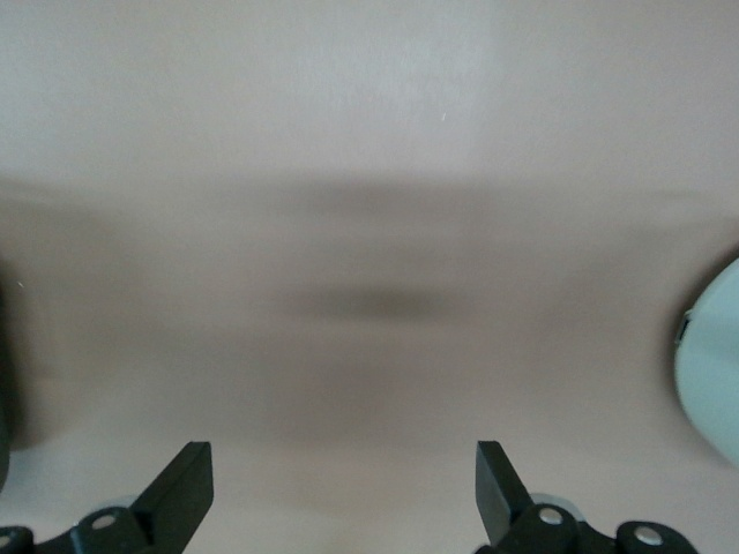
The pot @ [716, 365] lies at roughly 0.358 meters from the camera.
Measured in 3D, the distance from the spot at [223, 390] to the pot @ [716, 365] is 0.454 meters.
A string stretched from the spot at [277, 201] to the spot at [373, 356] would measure 0.176 meters.
